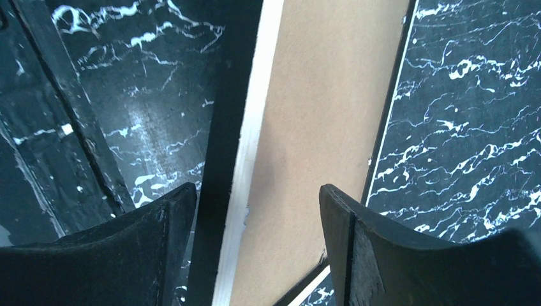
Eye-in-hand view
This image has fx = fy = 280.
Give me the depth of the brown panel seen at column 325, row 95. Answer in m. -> 0.217 m
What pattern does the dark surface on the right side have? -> White marble-like veins
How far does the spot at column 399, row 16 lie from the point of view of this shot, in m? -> 0.352 m
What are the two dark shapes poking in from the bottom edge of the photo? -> They are the fingers of the gripper.
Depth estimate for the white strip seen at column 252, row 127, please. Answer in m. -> 0.119 m
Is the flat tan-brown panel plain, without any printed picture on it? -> Yes, the panel is plain.
